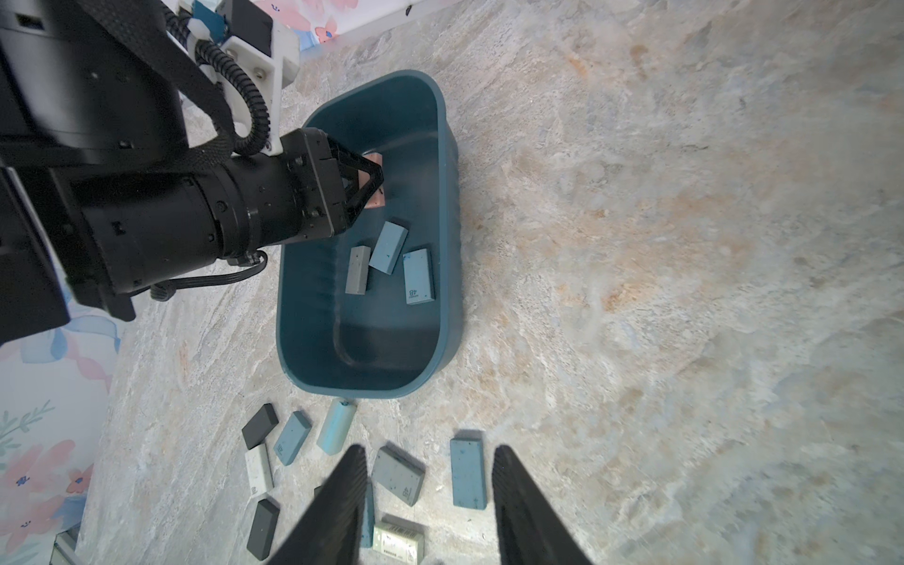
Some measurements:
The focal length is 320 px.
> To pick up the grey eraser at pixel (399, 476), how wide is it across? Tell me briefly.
Somewhere near 28 mm.
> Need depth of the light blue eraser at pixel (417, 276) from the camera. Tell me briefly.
285 mm.
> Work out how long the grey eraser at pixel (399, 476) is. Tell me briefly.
It's about 45 mm long.
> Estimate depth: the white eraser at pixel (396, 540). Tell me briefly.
256 mm from the camera.
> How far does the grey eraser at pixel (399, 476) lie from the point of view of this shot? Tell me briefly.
266 mm, roughly.
